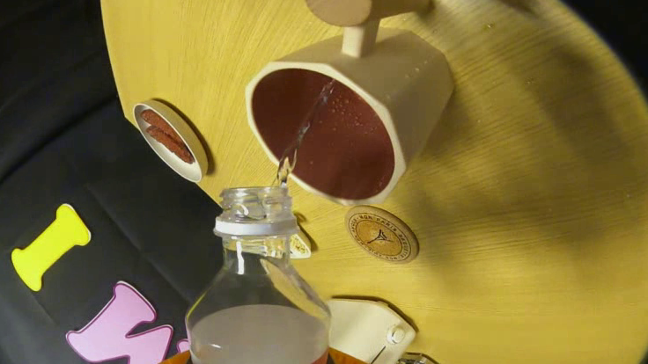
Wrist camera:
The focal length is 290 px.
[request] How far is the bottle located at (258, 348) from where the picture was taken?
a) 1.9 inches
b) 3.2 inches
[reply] b
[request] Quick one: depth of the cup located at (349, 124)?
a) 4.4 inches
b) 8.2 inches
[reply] b
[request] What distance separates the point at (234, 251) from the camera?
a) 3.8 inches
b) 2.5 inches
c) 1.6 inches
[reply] a
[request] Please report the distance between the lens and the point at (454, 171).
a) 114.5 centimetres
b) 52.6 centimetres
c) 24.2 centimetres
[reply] c
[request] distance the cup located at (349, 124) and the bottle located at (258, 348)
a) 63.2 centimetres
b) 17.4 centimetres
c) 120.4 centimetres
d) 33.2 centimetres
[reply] b
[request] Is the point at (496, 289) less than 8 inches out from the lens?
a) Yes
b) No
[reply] b
